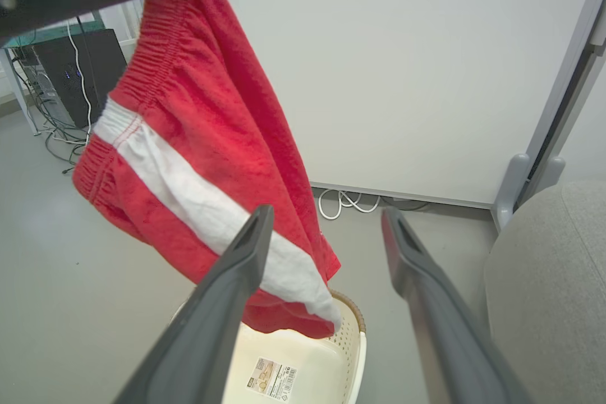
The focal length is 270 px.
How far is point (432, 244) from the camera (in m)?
0.762
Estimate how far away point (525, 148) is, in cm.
64.8
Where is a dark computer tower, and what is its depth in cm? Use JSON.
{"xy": [46, 58], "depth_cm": 121.9}
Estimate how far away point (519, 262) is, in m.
0.390
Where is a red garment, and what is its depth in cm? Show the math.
Pixel: (190, 157)
Edge pixels: (107, 219), (295, 145)
Size in the image = √((295 − 107)² + (219 − 145)²) = 202 px
Actual size ≈ 10.3 cm
Distance from the camera = focal length × actual size ÷ size in the image = 270 × 10.3 ÷ 202 = 13.8 cm
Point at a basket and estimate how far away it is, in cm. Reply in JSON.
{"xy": [290, 368], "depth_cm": 51.4}
